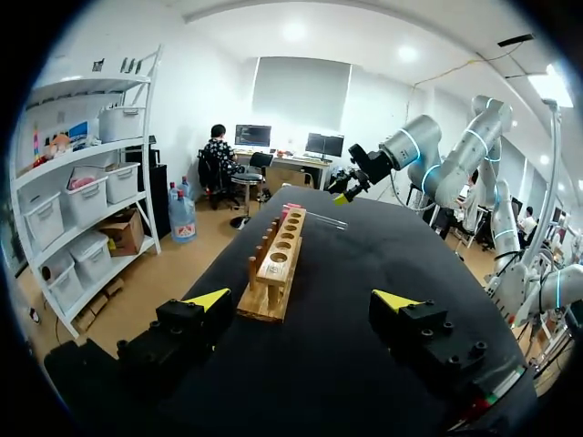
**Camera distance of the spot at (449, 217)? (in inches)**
about 78.0 inches

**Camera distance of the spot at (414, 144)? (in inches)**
about 16.0 inches

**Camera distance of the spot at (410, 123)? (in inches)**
about 16.5 inches

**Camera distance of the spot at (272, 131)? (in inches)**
about 109.8 inches

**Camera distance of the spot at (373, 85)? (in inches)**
about 88.8 inches

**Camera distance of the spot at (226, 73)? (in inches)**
about 82.6 inches

